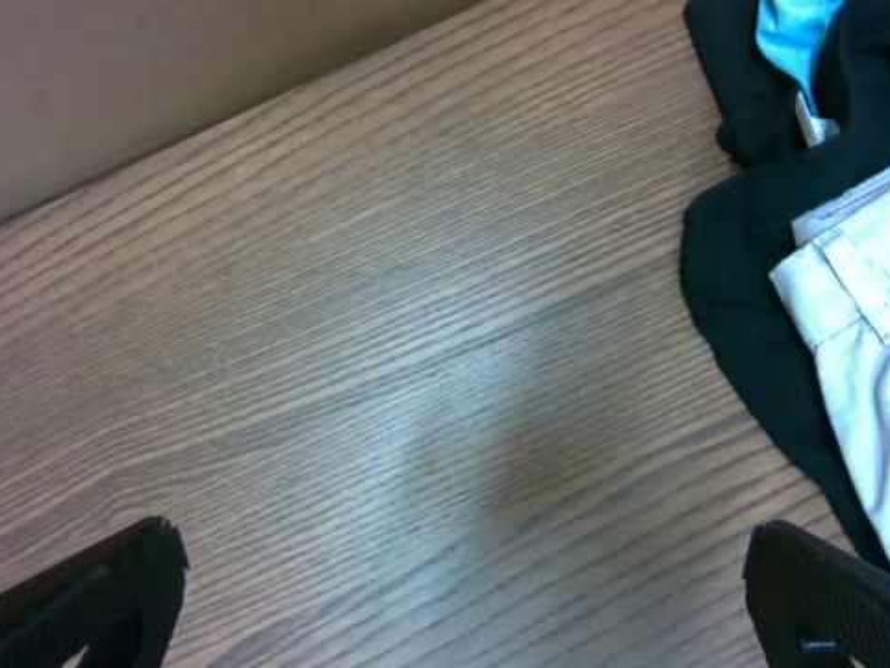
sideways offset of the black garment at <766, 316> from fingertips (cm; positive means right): 14
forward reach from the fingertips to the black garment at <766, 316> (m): 0.19
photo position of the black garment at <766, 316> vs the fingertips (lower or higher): higher
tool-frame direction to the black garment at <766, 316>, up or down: down
